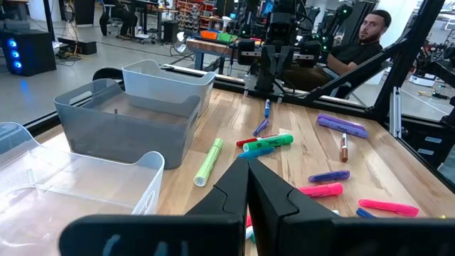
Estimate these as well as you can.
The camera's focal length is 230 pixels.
left or right: which way does the blue-capped marker at (257, 153) go to reach the orange marker at (343, 153)?
right
Vertically in the frame, which direction is the blue marker at (359, 212) from the orange marker at (343, 153): down or up?
down
Say the robot moves its gripper 70 cm forward in the direction it's pointing. Would the fingertips end up past where they'd be level with the orange marker at (343, 153)?
Yes.
Please indicate whether the yellow highlighter at (202, 174) is to the left or right of the robot's gripper in the image.
left
